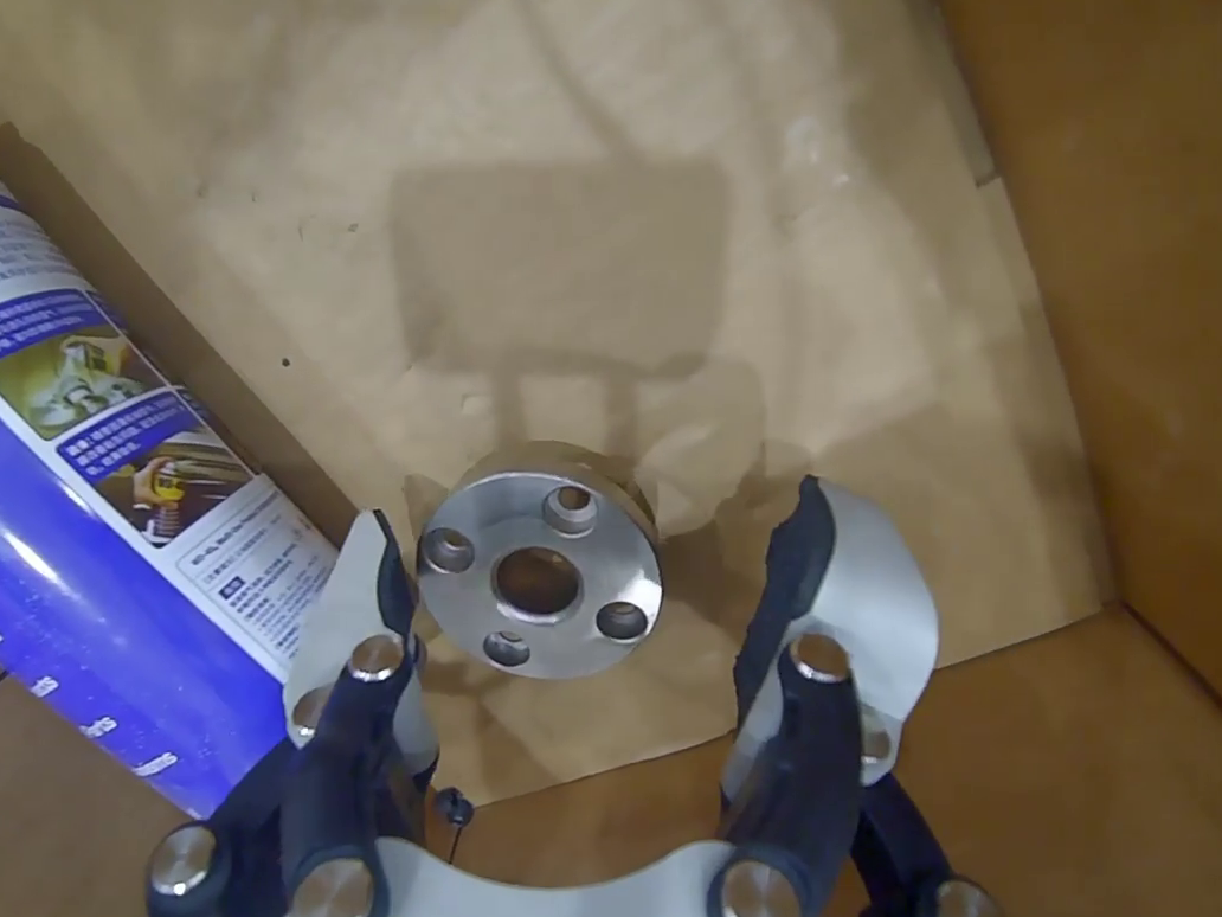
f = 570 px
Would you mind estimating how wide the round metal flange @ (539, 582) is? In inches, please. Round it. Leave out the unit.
2

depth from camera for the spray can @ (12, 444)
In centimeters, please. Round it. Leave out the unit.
9

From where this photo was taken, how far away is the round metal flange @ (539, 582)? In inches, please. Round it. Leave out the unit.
5

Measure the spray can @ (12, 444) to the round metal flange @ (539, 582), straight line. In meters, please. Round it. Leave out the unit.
0.10

